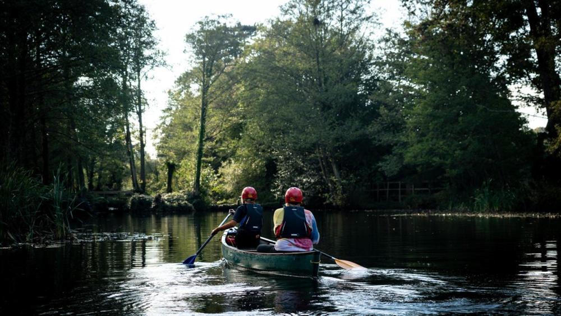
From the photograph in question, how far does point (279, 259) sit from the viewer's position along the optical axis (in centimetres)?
1150

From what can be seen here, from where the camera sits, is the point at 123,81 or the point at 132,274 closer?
the point at 132,274

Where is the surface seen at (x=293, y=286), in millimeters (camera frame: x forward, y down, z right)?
(10594, 2082, 213)

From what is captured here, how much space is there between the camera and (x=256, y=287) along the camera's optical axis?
10.6 m

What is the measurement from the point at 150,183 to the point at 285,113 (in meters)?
33.6

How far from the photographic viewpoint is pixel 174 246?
18.4 m

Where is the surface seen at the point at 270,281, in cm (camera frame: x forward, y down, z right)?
(1126, 213, -18)

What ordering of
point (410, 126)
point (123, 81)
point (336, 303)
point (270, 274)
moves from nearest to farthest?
point (336, 303) → point (270, 274) → point (123, 81) → point (410, 126)

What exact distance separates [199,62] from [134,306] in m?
44.8

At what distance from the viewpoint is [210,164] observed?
62062 mm

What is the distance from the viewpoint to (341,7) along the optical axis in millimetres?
45375

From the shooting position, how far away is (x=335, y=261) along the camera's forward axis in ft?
43.9

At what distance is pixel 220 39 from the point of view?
52.1 metres

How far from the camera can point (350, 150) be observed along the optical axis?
1817 inches

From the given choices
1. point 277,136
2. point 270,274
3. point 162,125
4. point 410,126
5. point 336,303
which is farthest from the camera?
point 162,125

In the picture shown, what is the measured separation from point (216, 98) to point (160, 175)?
20.6m

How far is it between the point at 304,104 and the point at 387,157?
6.90 metres

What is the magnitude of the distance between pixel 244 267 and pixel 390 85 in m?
31.2

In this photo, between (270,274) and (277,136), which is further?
(277,136)

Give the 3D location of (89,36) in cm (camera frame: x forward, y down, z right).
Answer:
(2475, -459, -722)

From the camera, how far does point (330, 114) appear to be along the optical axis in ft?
146

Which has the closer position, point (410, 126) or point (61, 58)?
point (61, 58)

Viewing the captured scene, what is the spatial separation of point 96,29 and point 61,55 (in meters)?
1.88
